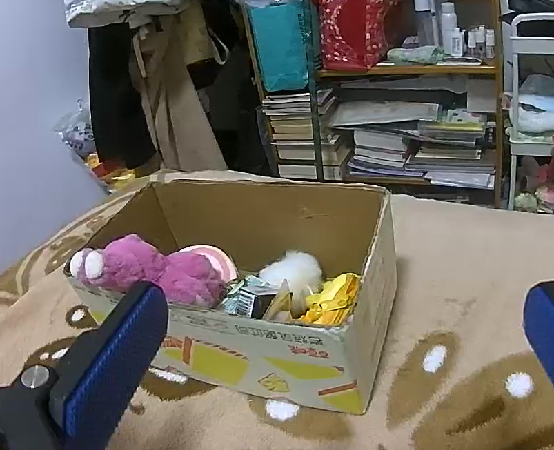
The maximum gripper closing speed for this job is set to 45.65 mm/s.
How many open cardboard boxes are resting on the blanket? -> There is one open cardboard box on the blanket.
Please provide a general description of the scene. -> An open cardboard box holding a purple-pink plush toy, a fluffy white item and several wrapped items rests on a beige and brown patterned blanket. Behind it, clothes hang on the left, and shelves hold stacks of books and papers along with bags and bottles. Parts of a gripper with blue pads are visible at the edges of the view.
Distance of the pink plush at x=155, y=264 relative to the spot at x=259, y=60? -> Roughly 93.4 cm.
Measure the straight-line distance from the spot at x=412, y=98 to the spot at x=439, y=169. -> Roughly 21.2 cm.
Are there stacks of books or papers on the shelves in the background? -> Yes, stacks of books and papers are on the shelves.
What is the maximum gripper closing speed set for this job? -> The maximum gripper closing speed is set to 45.65 mm/s.
